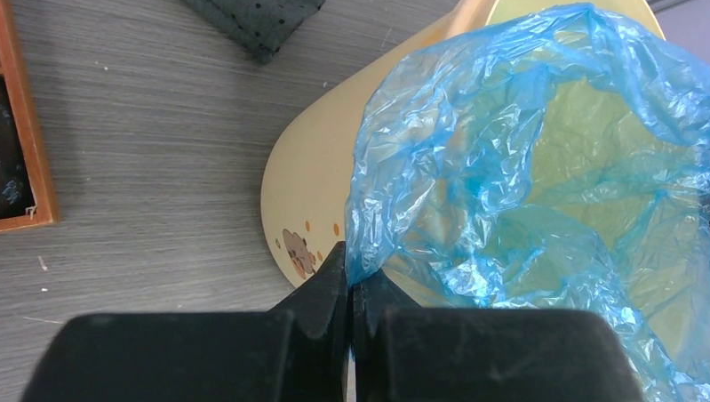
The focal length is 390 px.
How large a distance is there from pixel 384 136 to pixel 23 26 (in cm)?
28.7

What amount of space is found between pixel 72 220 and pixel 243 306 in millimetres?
142

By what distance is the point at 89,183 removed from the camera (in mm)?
274

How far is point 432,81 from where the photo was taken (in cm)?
12.9

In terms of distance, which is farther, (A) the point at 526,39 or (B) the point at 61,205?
(B) the point at 61,205

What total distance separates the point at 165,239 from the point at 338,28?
26.3 centimetres

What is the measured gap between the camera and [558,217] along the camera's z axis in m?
0.229

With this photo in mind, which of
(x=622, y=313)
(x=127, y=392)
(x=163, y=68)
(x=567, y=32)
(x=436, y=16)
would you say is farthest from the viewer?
(x=436, y=16)

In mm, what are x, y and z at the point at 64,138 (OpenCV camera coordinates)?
(-203, -44, 267)

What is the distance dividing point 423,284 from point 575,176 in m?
0.138

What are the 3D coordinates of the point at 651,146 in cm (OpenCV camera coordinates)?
(17.5, -3.2, 22.3)

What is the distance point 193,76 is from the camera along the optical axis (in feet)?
1.035

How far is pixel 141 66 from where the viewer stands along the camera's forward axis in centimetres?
29.6

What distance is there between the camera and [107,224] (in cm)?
27.8

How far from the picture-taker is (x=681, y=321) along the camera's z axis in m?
0.215

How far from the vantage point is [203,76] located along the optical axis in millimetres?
320

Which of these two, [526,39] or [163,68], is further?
[163,68]

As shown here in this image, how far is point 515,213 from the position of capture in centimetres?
22.2

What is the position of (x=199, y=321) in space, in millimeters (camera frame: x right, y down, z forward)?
(-14, 10, 33)

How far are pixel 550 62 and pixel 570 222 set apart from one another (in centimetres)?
10.5

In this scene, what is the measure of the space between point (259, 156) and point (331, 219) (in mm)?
158

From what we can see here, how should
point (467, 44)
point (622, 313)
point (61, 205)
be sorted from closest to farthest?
1. point (467, 44)
2. point (622, 313)
3. point (61, 205)

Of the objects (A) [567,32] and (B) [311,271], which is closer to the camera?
(A) [567,32]
